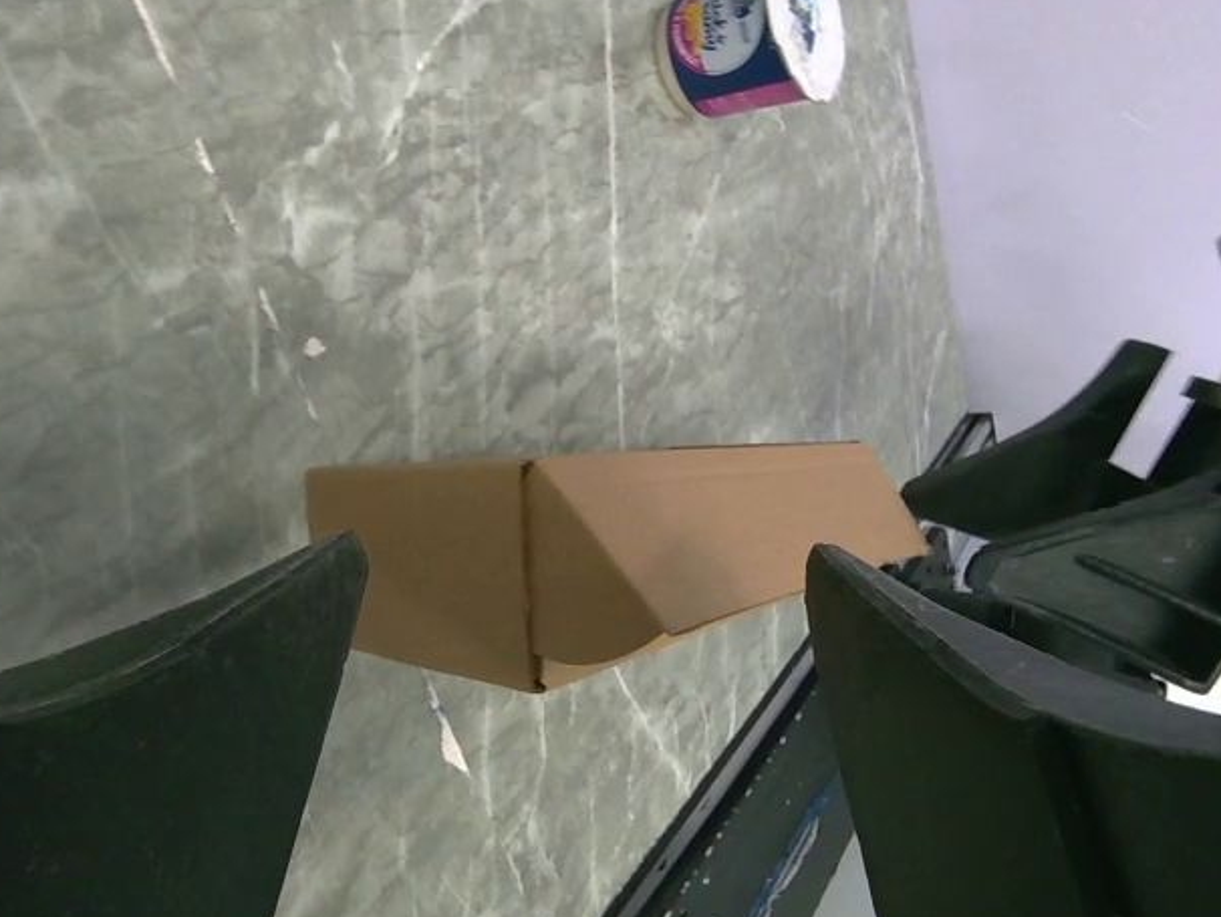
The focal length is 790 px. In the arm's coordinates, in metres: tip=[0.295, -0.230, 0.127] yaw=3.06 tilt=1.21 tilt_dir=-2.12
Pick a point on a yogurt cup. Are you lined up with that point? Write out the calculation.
Yogurt cup: at (742, 41)
Spot straight below the gripper: (283, 550)
Error right in the picture: about 0.155 m
Error up in the picture: about 0.211 m
Picture right, in the arm's axes = (cos(yaw), sin(yaw)) = (cos(3.06), sin(3.06)) = (-0.997, 0.082)
Picture up, in the arm's axes = (-sin(yaw), cos(yaw)) = (-0.082, -0.997)
Move = error right * picture right + error up * picture up = 0.155 * (-0.997, 0.082) + 0.211 * (-0.082, -0.997) = (-0.172, -0.198) m
Target = tip + move = (0.295, -0.230) + (-0.172, -0.198) = (0.123, -0.428) m
Distance to move = sqrt((-0.172)^2 + (-0.198)^2) = 0.262 m
Lined up (within 0.02 m)? 0.262 >= 0.02, so no
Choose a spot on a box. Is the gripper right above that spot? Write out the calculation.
Box: at (522, 575)
Spot straight below the gripper: (283, 550)
Error right in the picture: about 0.009 m
Error up in the picture: about -0.004 m
Picture right, in the arm's axes = (cos(yaw), sin(yaw)) = (cos(3.06), sin(3.06)) = (-0.997, 0.082)
Picture up, in the arm's axes = (-sin(yaw), cos(yaw)) = (-0.082, -0.997)
Move = error right * picture right + error up * picture up = 0.009 * (-0.997, 0.082) + (-0.004) * (-0.082, -0.997) = (-0.009, 0.005) m
Target = tip + move = (0.295, -0.230) + (-0.009, 0.005) = (0.286, -0.225) m
Distance to move = sqrt((-0.009)^2 + 0.005^2) = 0.010 m
Lined up (within 0.02 m)? 0.010 < 0.02, so yes
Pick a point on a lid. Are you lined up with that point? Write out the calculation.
Lid: at (804, 17)
Spot straight below the gripper: (283, 550)
Error right in the picture: about 0.179 m
Error up in the picture: about 0.227 m
Picture right, in the arm's axes = (cos(yaw), sin(yaw)) = (cos(3.06), sin(3.06)) = (-0.997, 0.082)
Picture up, in the arm's axes = (-sin(yaw), cos(yaw)) = (-0.082, -0.997)
Move = error right * picture right + error up * picture up = 0.179 * (-0.997, 0.082) + 0.227 * (-0.082, -0.997) = (-0.197, -0.212) m
Target = tip + move = (0.295, -0.230) + (-0.197, -0.212) = (0.098, -0.442) m
Distance to move = sqrt((-0.197)^2 + (-0.212)^2) = 0.289 m
Lined up (within 0.02 m)? 0.289 >= 0.02, so no
